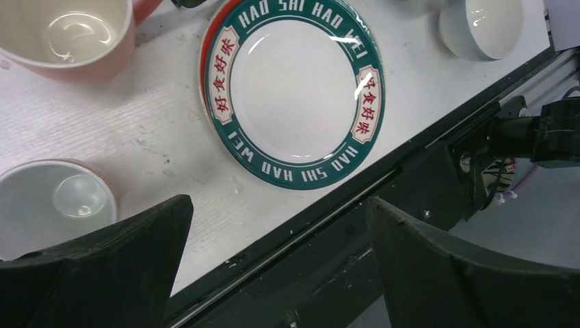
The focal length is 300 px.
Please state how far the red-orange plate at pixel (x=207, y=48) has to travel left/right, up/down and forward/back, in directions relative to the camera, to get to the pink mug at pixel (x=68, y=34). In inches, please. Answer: 4 to the left, 0 up, 1 back
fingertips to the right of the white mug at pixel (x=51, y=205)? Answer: Yes
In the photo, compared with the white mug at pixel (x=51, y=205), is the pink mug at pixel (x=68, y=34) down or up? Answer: up
